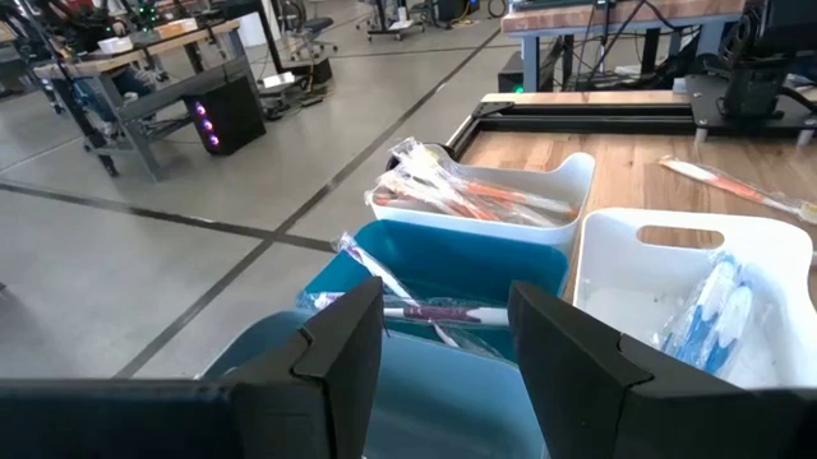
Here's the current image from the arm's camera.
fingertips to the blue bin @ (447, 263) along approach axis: 25.3 centimetres
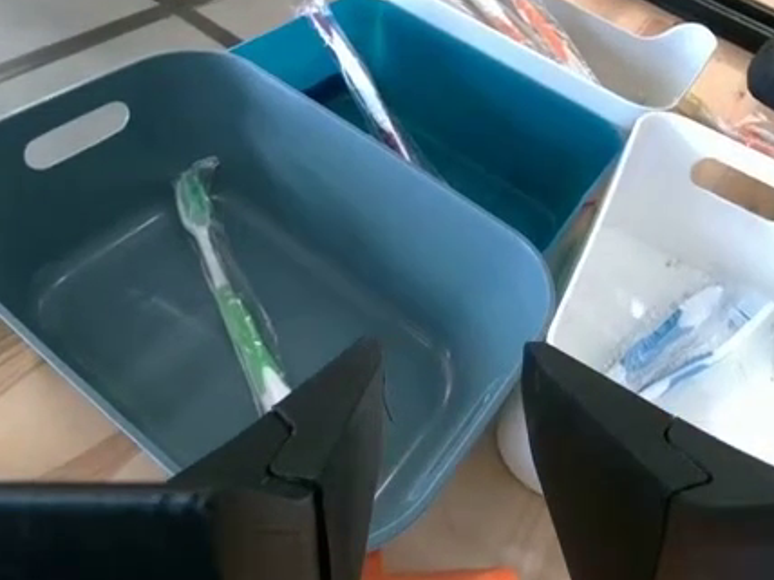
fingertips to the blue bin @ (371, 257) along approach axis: 16.8 centimetres
